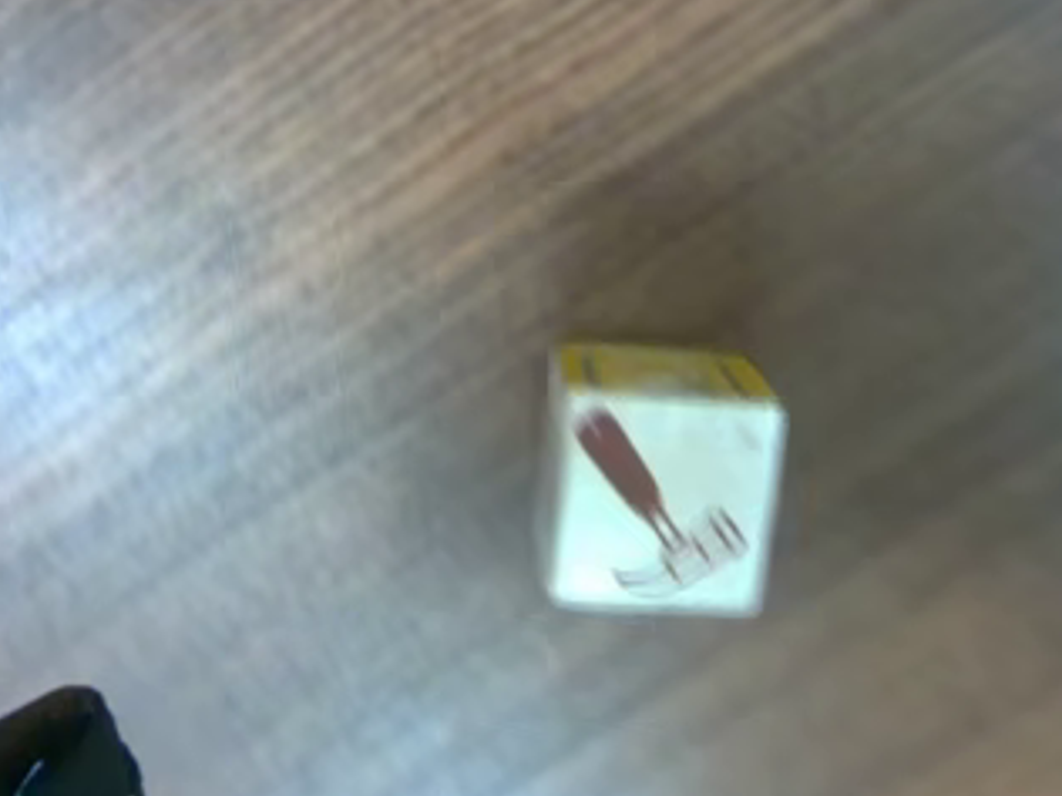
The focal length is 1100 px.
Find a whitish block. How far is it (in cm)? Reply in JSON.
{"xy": [667, 418], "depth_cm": 14.3}
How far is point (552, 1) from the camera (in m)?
0.157
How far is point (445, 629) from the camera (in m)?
0.179
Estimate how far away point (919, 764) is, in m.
0.197
